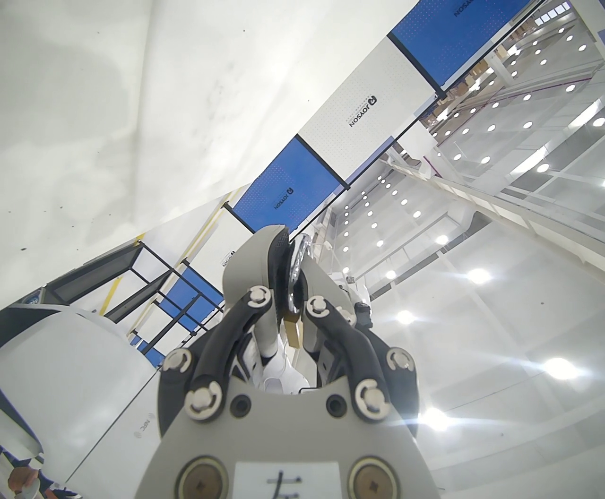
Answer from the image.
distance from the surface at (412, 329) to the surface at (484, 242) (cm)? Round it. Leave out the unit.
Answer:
382
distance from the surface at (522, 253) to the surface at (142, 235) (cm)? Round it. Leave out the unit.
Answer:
947
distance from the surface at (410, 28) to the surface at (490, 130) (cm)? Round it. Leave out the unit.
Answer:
929
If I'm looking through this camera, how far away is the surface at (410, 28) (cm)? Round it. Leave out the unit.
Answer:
222
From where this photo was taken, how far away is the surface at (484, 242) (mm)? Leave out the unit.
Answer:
7406
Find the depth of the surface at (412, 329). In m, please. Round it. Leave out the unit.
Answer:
7.72
